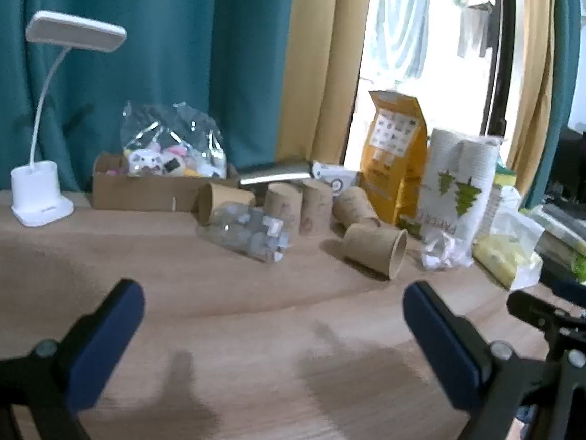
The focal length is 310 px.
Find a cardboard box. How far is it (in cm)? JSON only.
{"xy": [122, 191], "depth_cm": 48.4}
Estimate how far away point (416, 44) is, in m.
1.424
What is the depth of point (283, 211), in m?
0.461
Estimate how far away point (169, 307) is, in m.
0.311
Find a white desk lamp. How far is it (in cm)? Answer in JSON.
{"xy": [40, 203], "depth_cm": 41.1}
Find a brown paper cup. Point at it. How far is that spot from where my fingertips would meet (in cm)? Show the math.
Where the fingertips would meet: at (271, 280), depth ≈ 13.1 cm
Brown paper cup: at (379, 249), depth ≈ 40.4 cm
Forward = object depth − fingertip depth = 40.4 − 13.1 = 27.3 cm
Right of the fingertips ≈ 14.6 cm
Down from the fingertips ≈ 3.3 cm
Distance = √(forward² + right² + down²) = √(27.3² + 14.6² + 3.3²) = 31.1 cm
